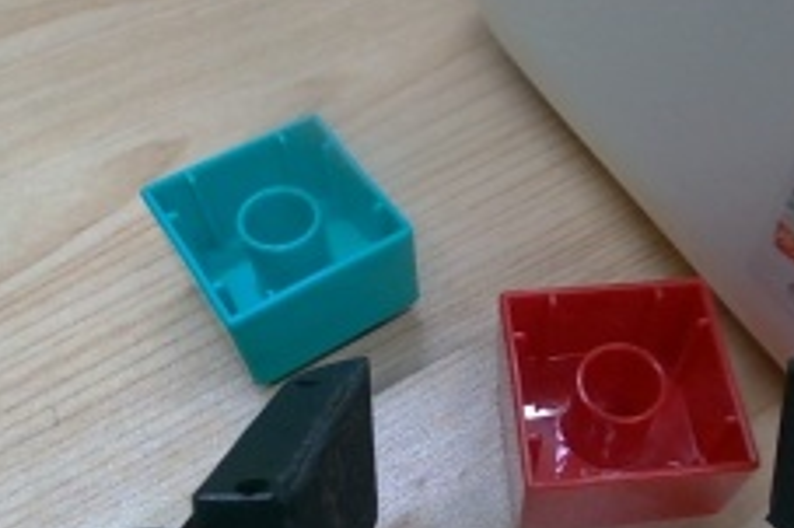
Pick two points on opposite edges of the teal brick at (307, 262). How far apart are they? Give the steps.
Physical size ~ 3.6 cm
Opposite edges: (237, 147), (354, 338)
Apparent size = sqrt((354 - 237)**2 + (338 - 147)**2) = 224 px
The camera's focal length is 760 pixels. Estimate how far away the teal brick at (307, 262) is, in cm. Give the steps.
Depth = focal length * physical size / apparent size = 760 * 3.6 / 224 = 12.2 cm
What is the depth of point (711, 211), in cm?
11.7
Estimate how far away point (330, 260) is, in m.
0.126
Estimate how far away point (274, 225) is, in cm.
12.4
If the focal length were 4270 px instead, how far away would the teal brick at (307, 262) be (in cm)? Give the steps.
Depth = focal length * physical size / apparent size = 4270 * 3.6 / 224 = 68.6 cm
